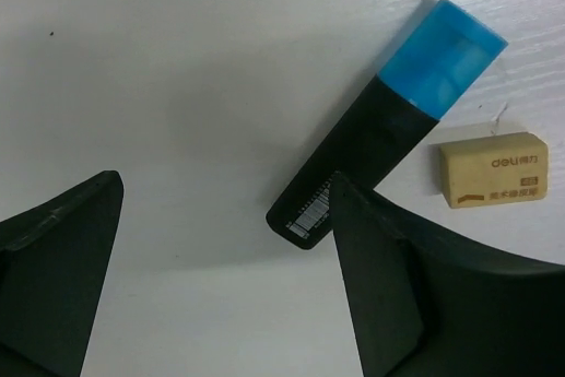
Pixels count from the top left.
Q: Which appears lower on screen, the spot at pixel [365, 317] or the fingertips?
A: the spot at pixel [365, 317]
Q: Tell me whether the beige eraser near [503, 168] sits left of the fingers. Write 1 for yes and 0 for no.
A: 0
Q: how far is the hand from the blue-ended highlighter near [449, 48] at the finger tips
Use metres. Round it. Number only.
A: 0.09
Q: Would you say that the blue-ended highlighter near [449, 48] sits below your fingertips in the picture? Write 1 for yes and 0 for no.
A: 0
